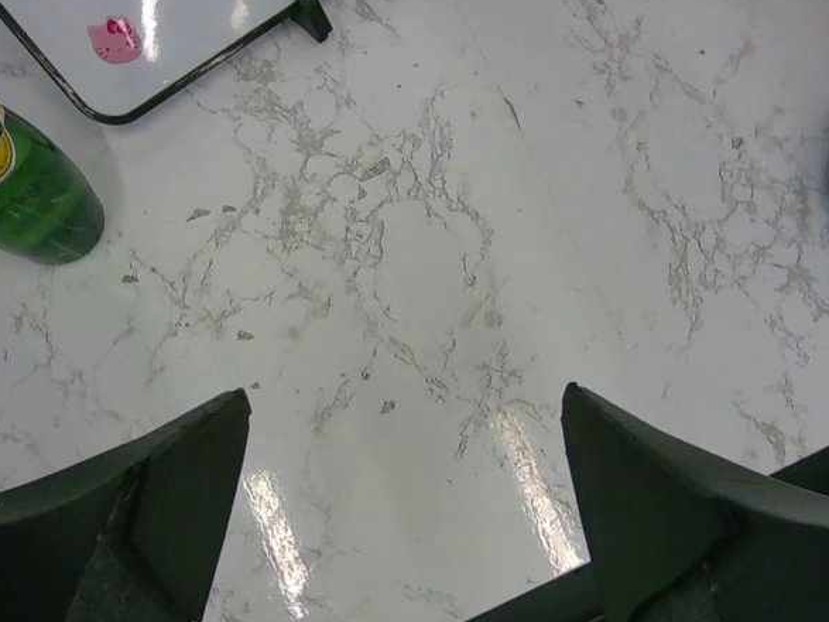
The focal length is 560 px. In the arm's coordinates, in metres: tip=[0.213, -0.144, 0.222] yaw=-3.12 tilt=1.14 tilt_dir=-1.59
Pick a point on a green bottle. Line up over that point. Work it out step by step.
Green bottle: pixel (20, 195)
Going straight down, the gripper lands at: (378, 447)
Gap right in the image: about -0.189 m
Gap up in the image: about 0.122 m
Image right, in the arm's axes = (cos(yaw), sin(yaw)) = (cos(-3.12), sin(-3.12)) = (-1.000, -0.022)
Image up, in the arm's axes = (-sin(yaw), cos(yaw)) = (0.022, -1.000)
Move = gap right * image right + gap up * image up = -0.189 * (-1.000, -0.022) + 0.122 * (0.022, -1.000) = (0.192, -0.118) m
Goal = tip + move = (0.213, -0.144) + (0.192, -0.118) = (0.405, -0.262) m
Length of the move = sqrt(0.192^2 + (-0.118)^2) = 0.225 m
Lined up before moving (within 0.02 m)? 0.225 >= 0.02, so no
